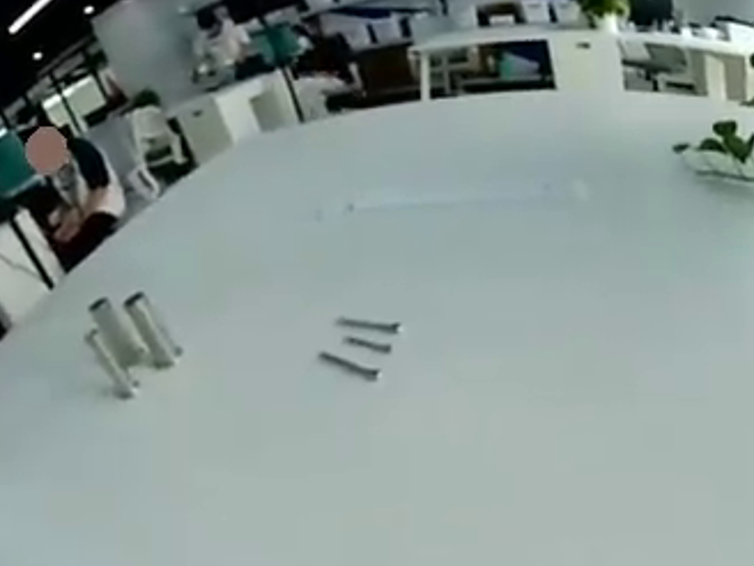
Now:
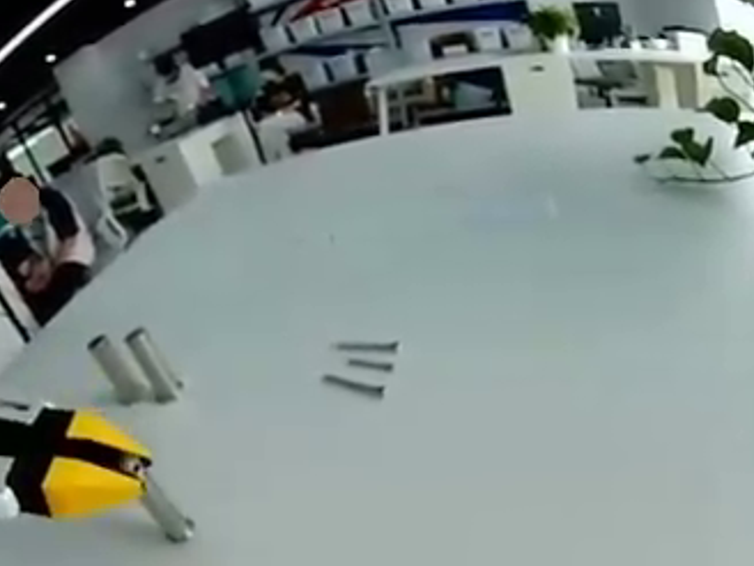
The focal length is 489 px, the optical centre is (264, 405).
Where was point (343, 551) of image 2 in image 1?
[315, 545]
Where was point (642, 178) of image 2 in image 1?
[680, 169]
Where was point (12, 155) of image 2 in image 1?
[48, 104]
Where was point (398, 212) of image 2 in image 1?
[423, 184]
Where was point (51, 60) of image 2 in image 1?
[89, 12]
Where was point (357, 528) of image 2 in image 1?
[332, 522]
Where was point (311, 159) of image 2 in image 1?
[339, 125]
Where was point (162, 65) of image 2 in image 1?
[203, 19]
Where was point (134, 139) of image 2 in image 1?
[173, 91]
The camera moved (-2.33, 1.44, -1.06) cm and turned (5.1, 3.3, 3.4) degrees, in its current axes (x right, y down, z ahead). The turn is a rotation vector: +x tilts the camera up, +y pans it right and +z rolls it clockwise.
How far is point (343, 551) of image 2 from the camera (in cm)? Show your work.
In image 1: (315, 545)
Lens distortion: small
Without the rotation = (315, 545) rotated by (-5.1, -3.3, -3.4) degrees = (297, 590)
Shift in x = 297 − 343 = -46 px
Pixels from centre = 297 − 264 = 33 px
Depth = (focal length × move right − pixels from centre × move ahead) / shift = (489 × (-2.33) − 33 × (-1.06)) / (-46) = (-1139.37 − (-34.98)) / (-46) = -1104.39 / (-46) = 24.0 cm
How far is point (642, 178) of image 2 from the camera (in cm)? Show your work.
In image 1: (680, 169)
Lens distortion: too large to triangulate
Estimated depth ≈ 41.9 cm
